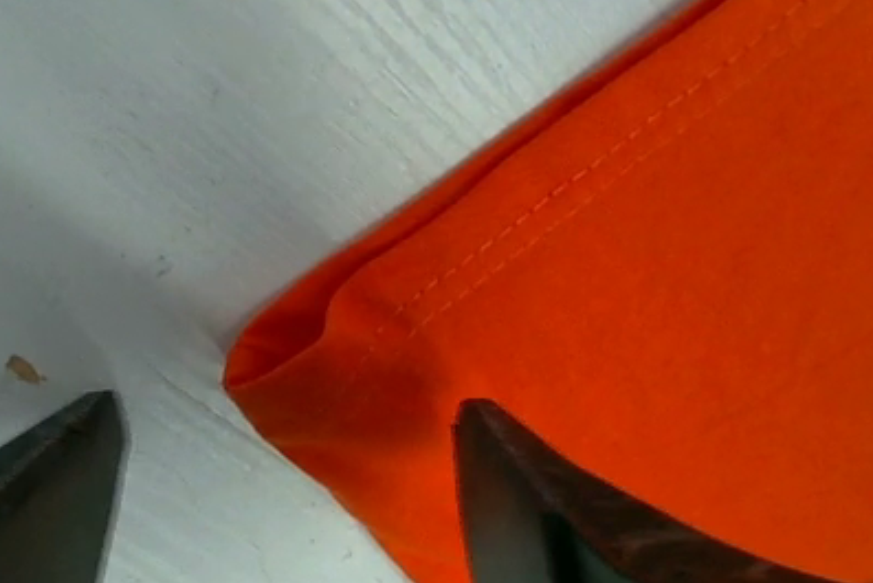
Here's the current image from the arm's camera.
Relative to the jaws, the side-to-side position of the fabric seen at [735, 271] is 8.6 cm to the right.
